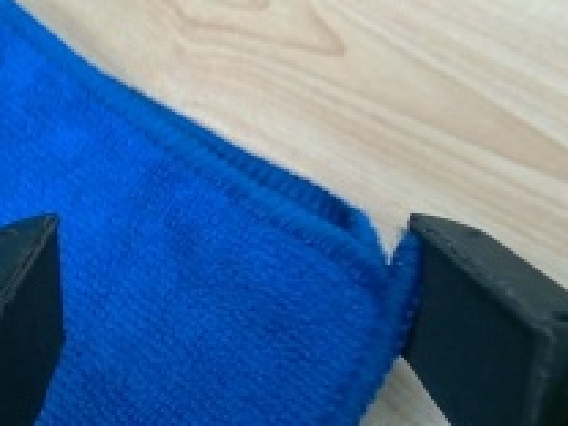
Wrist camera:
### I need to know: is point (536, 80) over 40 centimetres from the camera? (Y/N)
N

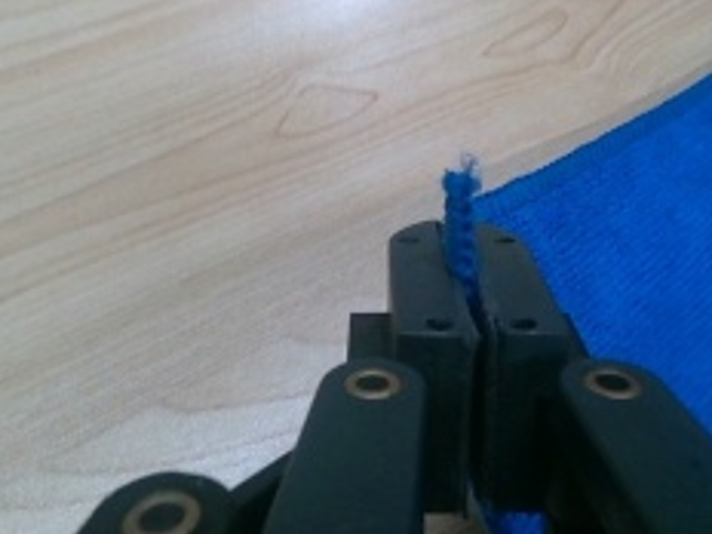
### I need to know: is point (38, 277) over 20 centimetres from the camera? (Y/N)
N

